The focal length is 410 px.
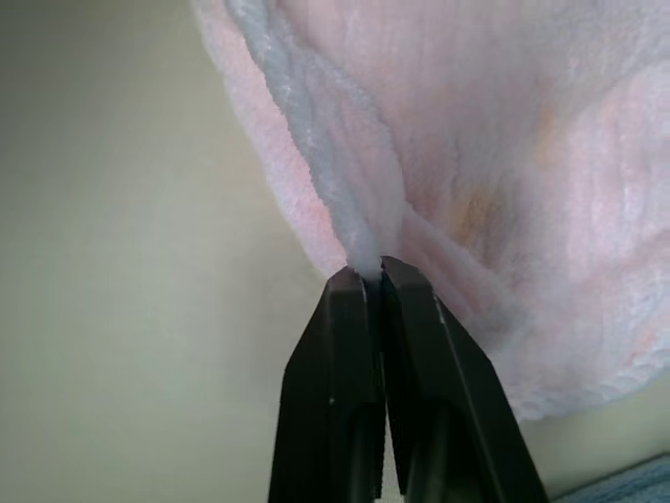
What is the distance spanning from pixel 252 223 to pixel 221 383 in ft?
0.165

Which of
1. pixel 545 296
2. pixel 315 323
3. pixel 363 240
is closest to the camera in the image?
pixel 315 323

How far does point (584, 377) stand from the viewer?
140mm

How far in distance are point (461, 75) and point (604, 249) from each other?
75 millimetres

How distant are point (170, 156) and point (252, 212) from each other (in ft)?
0.093

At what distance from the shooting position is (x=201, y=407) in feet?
0.417

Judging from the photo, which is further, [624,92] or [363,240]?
[624,92]

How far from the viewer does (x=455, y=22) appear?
4.94 inches

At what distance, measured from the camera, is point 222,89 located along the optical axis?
119 mm

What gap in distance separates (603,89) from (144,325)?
0.164 meters

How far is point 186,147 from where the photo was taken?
120 millimetres

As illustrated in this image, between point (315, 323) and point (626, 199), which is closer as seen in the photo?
point (315, 323)

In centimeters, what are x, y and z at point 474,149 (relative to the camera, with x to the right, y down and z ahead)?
(4.5, -3.2, 12.8)

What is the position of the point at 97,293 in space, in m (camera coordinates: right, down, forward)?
(-0.066, 0.012, 0.118)

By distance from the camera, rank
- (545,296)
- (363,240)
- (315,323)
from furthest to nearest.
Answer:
(545,296), (363,240), (315,323)

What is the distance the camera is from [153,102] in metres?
0.117

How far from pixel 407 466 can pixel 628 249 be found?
0.394ft

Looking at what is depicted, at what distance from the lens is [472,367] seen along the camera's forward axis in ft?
0.209

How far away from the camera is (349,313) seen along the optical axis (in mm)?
71

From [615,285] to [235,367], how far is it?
0.420ft

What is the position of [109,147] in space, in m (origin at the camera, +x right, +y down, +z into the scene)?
(-0.062, -0.030, 0.116)

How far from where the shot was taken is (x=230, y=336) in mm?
128
